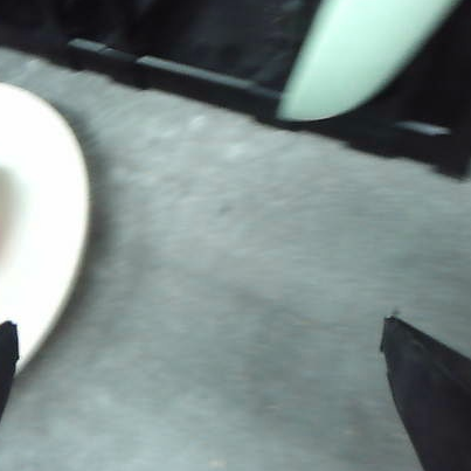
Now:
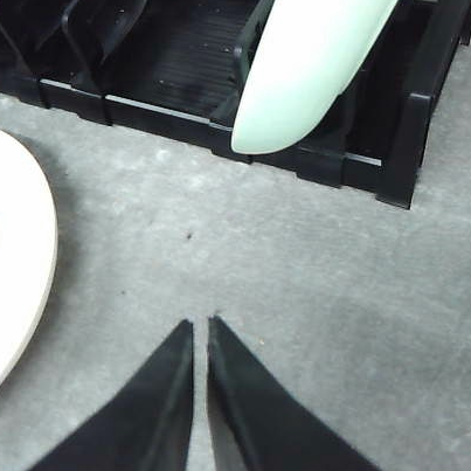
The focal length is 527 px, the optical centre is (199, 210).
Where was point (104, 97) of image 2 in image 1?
[138, 59]
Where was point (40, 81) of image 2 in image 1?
[69, 41]
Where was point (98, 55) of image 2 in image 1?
[132, 13]
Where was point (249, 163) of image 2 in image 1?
[295, 130]
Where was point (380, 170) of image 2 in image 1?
[439, 140]
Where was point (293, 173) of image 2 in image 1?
[342, 142]
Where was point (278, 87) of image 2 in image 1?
[344, 42]
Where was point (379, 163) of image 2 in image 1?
[439, 132]
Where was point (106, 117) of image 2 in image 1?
[140, 80]
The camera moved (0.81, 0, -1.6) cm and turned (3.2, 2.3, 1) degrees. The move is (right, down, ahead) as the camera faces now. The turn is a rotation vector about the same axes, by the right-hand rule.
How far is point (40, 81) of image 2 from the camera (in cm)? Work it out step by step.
In image 1: (69, 41)
Lens distortion: small
Without the rotation = (69, 41) rotated by (-3.2, -2.3, -1) degrees = (46, 74)
Parallax in y = 74 − 81 = -7 px, too small to triangulate
Depth ≈ 32.4 cm
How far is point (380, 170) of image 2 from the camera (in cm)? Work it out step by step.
In image 1: (439, 140)
Lens distortion: small
Without the rotation = (439, 140) rotated by (-3.2, -2.3, -1) degrees = (412, 167)
Parallax in x = 412 − 380 = 32 px
Pixels from centre = 412 − 199 = 213 px
Depth = (focal length × move right − pixels from centre × move ahead) ÷ parallax = (527 × 0.81 − 213 × (-1.6)) ÷ 32 = (426.87 − (-340.8)) ÷ 32 = 767.67 ÷ 32 = 24.0 cm
